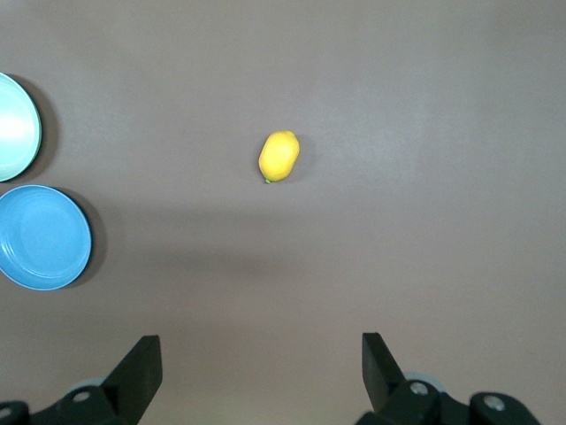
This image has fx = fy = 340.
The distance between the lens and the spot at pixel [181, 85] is 60 centimetres.
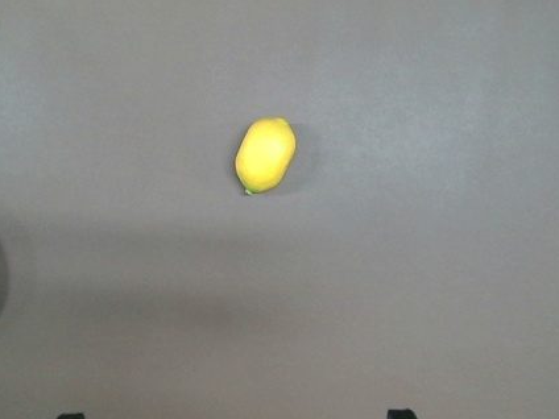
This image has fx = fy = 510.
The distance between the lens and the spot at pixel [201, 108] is 61 centimetres.
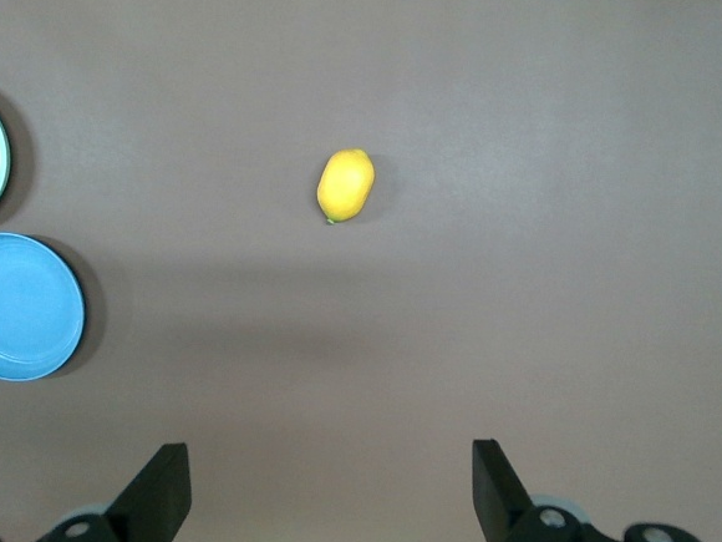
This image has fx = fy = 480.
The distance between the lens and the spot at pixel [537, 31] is 56 centimetres.
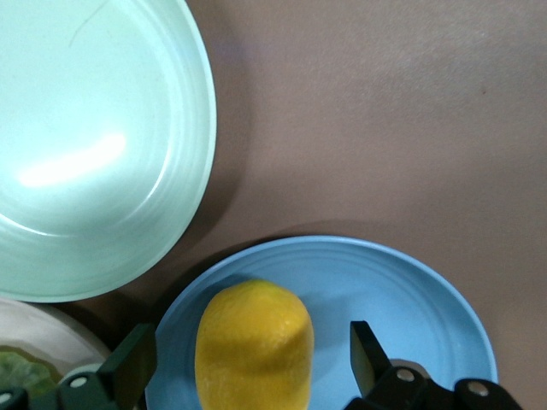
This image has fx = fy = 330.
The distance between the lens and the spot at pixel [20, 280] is 17 centimetres.
